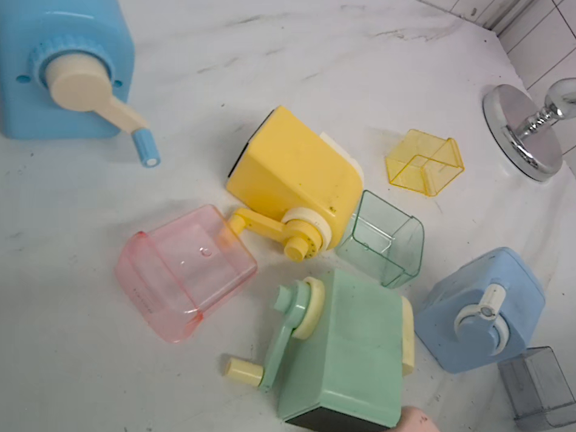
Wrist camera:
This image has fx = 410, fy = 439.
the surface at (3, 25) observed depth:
192 millimeters.
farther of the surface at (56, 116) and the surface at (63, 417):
The surface at (56, 116).
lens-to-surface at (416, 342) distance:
311 millimeters.
